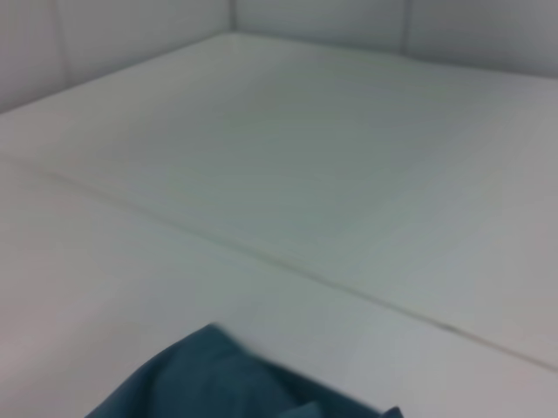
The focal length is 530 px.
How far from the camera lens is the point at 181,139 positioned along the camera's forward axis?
0.66 meters

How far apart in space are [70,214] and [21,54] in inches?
15.67

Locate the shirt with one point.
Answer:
[217,375]

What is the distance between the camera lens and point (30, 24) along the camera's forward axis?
30.58 inches

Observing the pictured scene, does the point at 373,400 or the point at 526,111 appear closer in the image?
the point at 373,400

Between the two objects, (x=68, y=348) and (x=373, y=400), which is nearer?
(x=373, y=400)

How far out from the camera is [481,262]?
0.43 m

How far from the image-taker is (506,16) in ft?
2.70

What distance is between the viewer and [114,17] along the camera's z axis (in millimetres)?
882

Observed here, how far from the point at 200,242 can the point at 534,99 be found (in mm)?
519

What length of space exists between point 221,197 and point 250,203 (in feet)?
0.11

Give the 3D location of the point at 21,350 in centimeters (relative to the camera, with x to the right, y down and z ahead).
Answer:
(-17.9, 9.5, 36.4)

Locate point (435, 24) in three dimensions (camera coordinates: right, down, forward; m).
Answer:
(0.254, -0.314, 0.894)

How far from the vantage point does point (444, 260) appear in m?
0.43

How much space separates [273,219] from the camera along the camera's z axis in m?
0.49

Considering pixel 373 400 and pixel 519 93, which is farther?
pixel 519 93

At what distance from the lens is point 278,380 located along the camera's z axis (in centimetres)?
31.9

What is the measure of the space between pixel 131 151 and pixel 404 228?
34.5 cm
